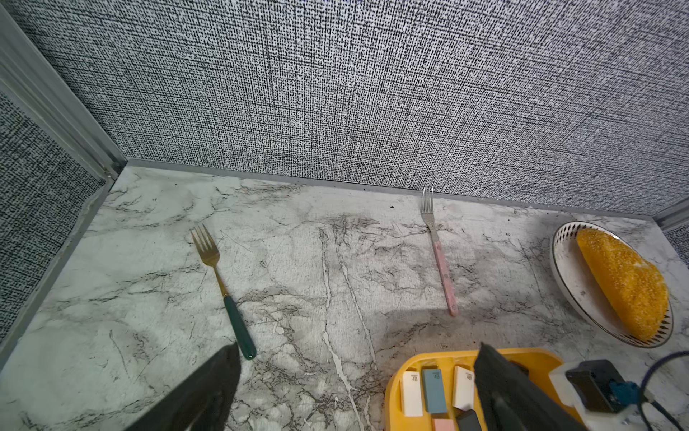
The point at (x=546, y=267) closer than 20 cm to the lens?
(1) No
(2) Yes
1
Quick check: how far is the point at (x=546, y=267) from the point at (x=268, y=323)?
(1) 128.5 cm
(2) 47.4 cm
(3) 28.8 cm
(4) 78.0 cm
2
I need to know which of the point at (x=268, y=323) and the point at (x=379, y=202) is farther from the camera.
(1) the point at (x=379, y=202)
(2) the point at (x=268, y=323)
1
Given the point at (x=106, y=166) and the point at (x=615, y=50), return the one closer to the camera.
(1) the point at (x=615, y=50)
(2) the point at (x=106, y=166)
1
Less than 27 cm from the camera: is that where the point at (x=512, y=221) is?
(1) No
(2) Yes
1
What's the camera's distance to the point at (x=104, y=408)?
(1) 25.4 cm
(2) 12.2 cm
1
